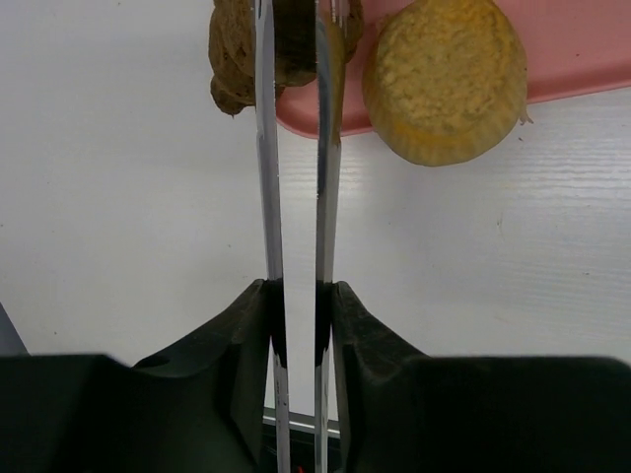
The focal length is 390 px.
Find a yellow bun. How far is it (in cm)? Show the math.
Pixel: (444, 84)
Endpoints: (362, 84), (525, 79)
Size in pixels = √((525 - 362)² + (84 - 79)²) = 163 px
Physical size ≈ 6.0 cm
Depth = focal length × physical size / size in pixels = 390 × 6.0 / 163 = 14.4 cm
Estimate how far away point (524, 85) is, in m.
0.142
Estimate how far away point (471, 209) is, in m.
0.208
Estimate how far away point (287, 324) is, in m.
0.283
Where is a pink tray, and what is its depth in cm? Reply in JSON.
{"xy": [577, 39], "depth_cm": 16.1}
